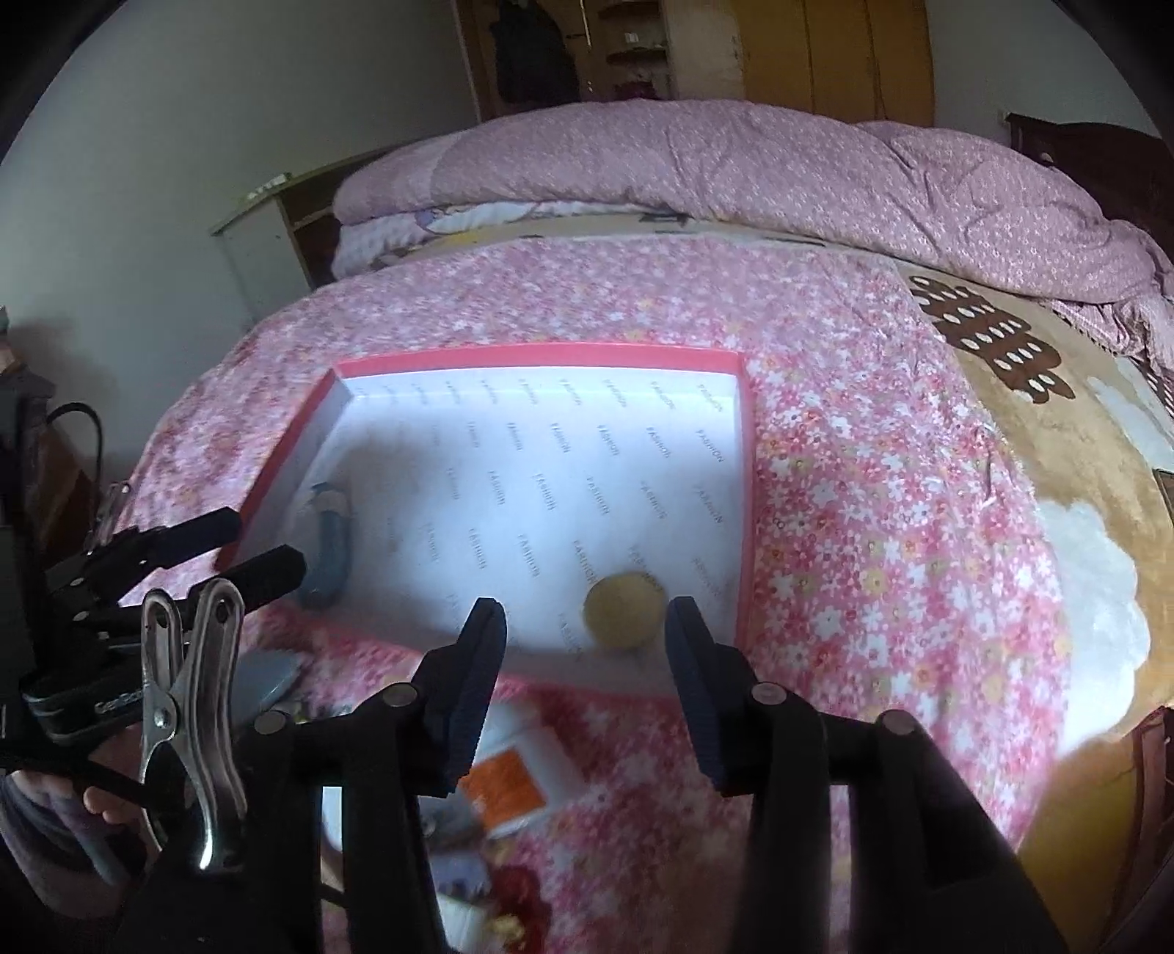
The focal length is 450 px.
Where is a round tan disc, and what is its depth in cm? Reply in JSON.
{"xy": [624, 602], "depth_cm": 17.8}
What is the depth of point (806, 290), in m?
0.355
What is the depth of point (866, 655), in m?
0.152
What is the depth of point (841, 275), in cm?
37.5
